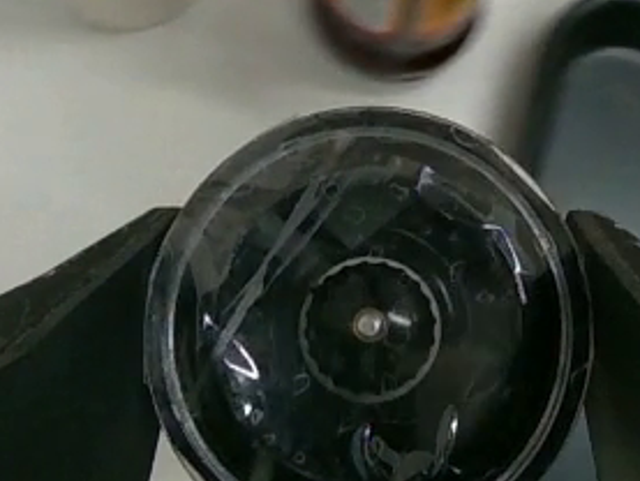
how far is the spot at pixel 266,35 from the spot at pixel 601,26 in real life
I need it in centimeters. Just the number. 12.9
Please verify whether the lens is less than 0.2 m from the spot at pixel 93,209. no
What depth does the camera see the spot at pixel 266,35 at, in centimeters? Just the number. 34.3
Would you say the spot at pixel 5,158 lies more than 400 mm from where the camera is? no
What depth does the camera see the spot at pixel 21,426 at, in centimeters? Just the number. 9.3
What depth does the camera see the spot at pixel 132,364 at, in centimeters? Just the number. 12.6
